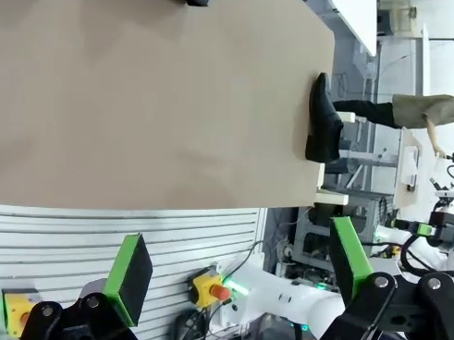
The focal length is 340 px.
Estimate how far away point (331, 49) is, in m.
1.074
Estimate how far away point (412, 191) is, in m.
2.463
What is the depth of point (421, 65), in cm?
324.3
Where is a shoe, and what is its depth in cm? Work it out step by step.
Location: (323, 140)
Endpoints: (309, 117), (340, 119)
Span in pixels = √((340 - 309)² + (119 - 117)²) = 31 px
Actual span ≈ 9.4 cm
Distance = focal length · actual span / span in pixels = 340 · 9.4 / 31 = 103.1 cm
